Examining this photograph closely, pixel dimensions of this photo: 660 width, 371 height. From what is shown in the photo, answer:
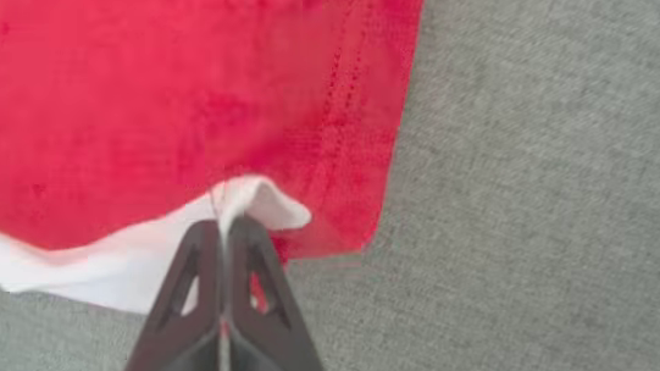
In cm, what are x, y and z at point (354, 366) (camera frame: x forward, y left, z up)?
(16.6, -0.7, -5.0)

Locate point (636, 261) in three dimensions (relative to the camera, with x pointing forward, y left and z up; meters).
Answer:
(0.163, -0.077, -0.020)

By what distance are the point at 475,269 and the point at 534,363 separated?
0.030 meters

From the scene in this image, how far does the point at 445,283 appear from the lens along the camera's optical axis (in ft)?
0.539

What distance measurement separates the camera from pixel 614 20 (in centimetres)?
16.1

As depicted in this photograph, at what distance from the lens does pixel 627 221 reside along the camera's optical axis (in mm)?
162

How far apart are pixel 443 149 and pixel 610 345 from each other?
0.219 feet

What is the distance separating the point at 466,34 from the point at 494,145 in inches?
1.16

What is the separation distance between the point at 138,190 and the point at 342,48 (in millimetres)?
66

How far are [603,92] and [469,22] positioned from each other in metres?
0.038

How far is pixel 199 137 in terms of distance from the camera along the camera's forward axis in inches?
6.16

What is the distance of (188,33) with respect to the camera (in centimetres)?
15.4

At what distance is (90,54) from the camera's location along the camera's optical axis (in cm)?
15.7

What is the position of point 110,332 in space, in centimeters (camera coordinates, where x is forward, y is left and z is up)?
(17.1, 6.6, -4.4)

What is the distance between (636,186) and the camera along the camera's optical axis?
6.38 inches

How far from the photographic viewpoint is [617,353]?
0.163m

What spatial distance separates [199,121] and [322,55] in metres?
0.036

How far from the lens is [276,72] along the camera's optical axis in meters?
0.155
